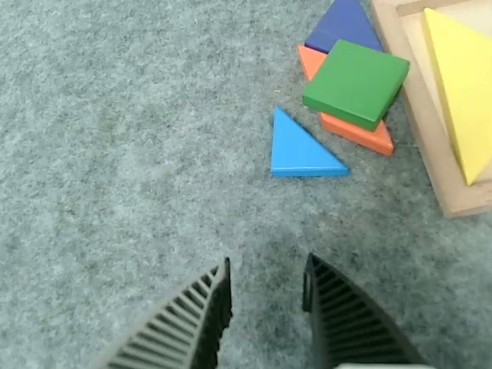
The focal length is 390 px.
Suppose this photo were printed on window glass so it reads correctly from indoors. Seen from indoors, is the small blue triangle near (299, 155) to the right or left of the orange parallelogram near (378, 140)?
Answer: left
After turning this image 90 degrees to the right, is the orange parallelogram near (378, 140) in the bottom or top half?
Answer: bottom
